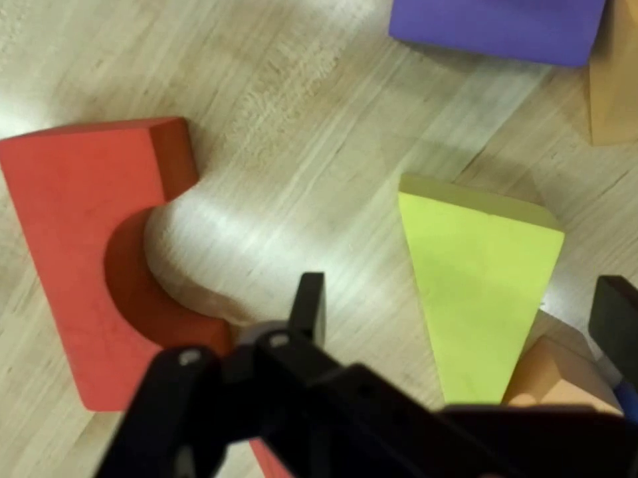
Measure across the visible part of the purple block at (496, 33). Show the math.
Physical size ≈ 7.5 cm
Opposite edges: (389, 33), (595, 33)
Size in pixels = 595 − 389 = 206 px
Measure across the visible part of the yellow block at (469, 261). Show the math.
Physical size ≈ 9.5 cm
Opposite edges: (441, 386), (485, 193)
Size in pixels = √((485 − 441)² + (386 − 193)²) = 198 px
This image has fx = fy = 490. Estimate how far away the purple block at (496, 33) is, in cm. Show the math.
Depth = focal length × physical size ÷ size in pixels = 490 × 7.5 ÷ 206 = 17.8 cm
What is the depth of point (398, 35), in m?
0.189
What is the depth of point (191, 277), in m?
0.278
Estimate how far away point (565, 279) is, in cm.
25.6
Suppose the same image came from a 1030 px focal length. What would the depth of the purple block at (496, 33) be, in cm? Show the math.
Depth = focal length × physical size ÷ size in pixels = 1030 × 7.5 ÷ 206 = 37.5 cm
